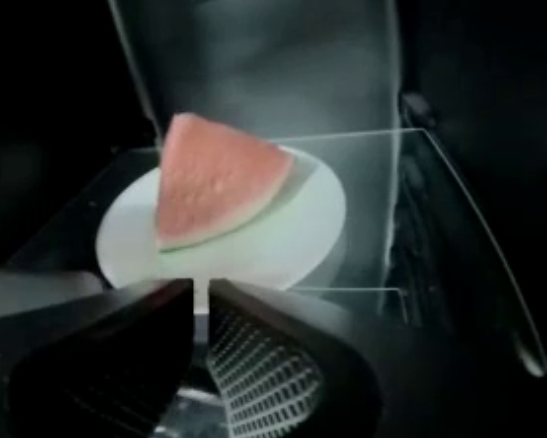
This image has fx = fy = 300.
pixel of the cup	No cup in this image.
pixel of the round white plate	(x=312, y=225)
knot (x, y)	Not in view.
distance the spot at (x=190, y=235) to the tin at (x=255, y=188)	No tin in this image.
